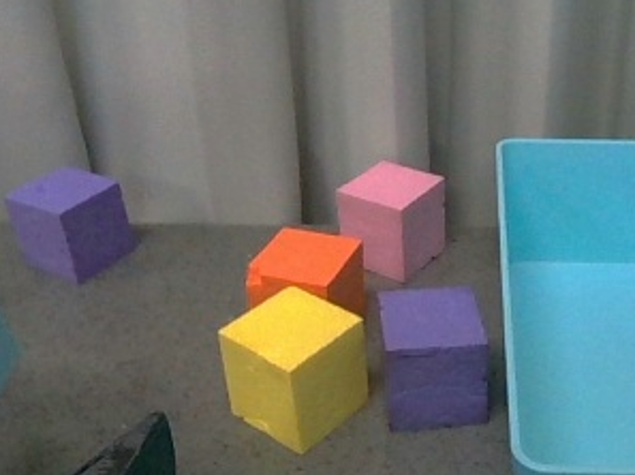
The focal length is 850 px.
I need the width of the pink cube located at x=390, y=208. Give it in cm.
8.1

